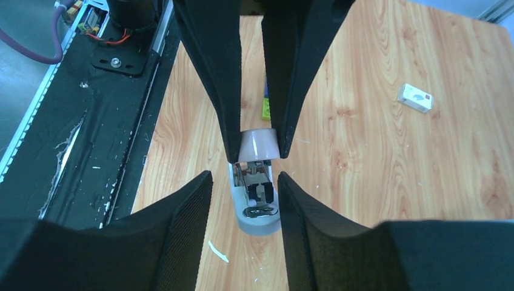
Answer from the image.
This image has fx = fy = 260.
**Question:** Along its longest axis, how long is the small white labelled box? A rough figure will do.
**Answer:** Roughly 6 centimetres

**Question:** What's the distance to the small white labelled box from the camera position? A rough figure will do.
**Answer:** Roughly 45 centimetres

